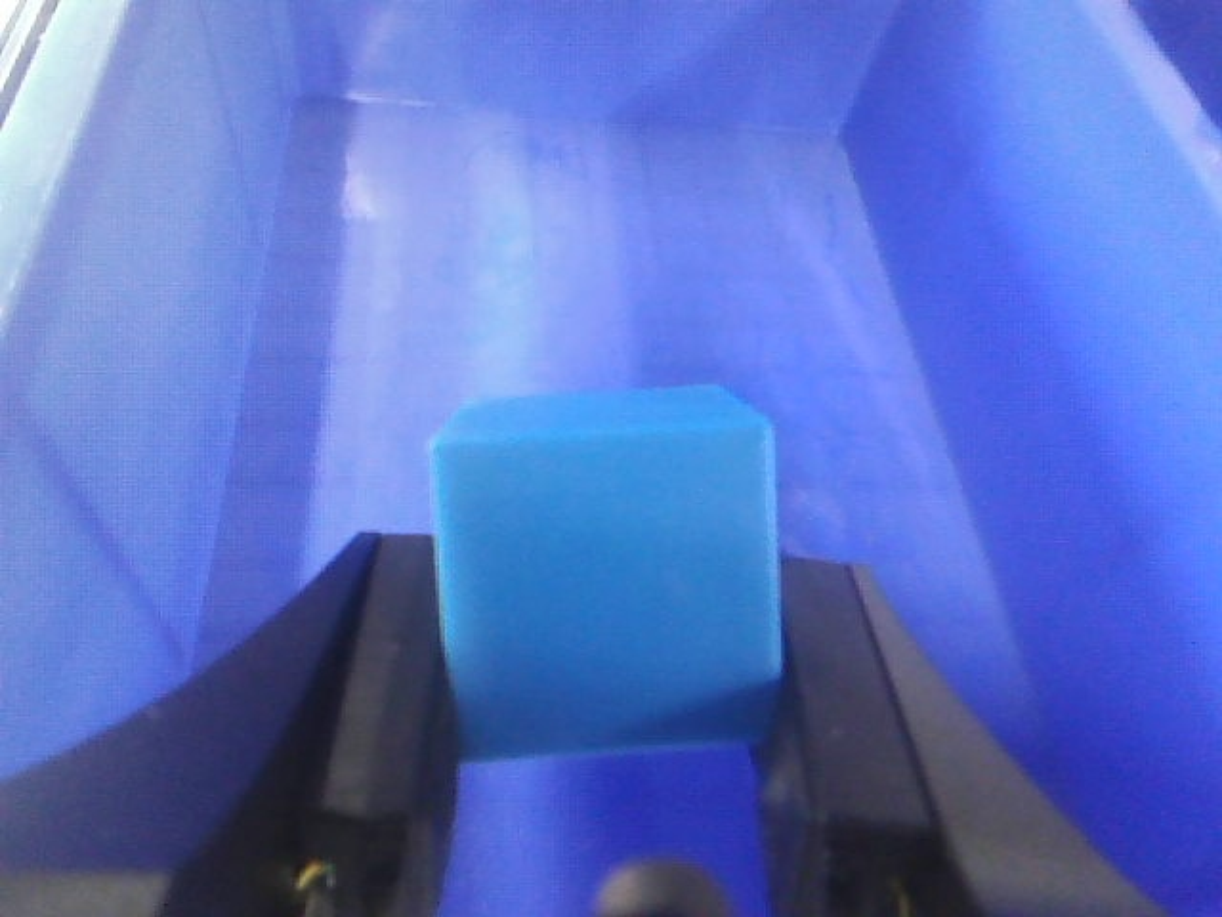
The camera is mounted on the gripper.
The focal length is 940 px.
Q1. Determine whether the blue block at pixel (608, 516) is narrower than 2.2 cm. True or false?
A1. False

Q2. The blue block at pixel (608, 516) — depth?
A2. Roughly 0.094 m from the viewpoint.

